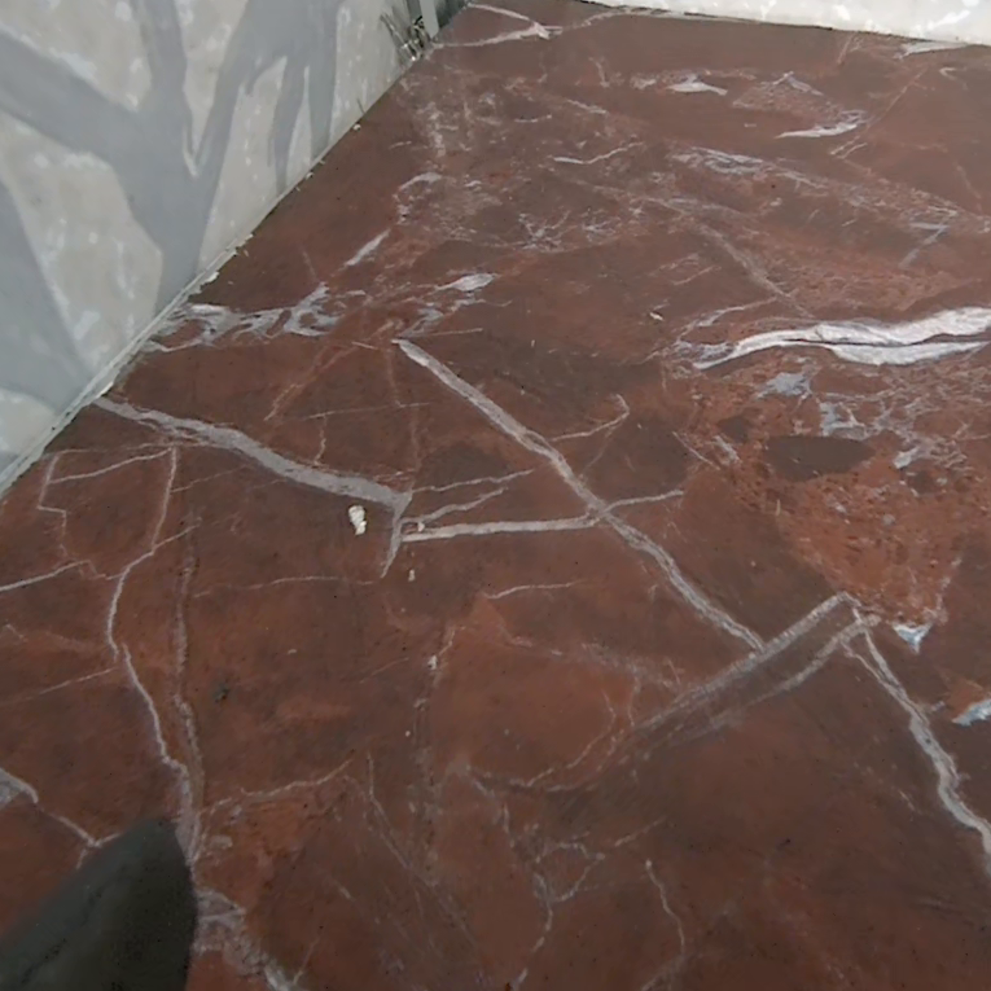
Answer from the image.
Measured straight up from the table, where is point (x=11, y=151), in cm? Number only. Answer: 3.4
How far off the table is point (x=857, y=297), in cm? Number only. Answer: 0.0
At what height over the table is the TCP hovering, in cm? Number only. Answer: 8.1
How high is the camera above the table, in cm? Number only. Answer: 18.4
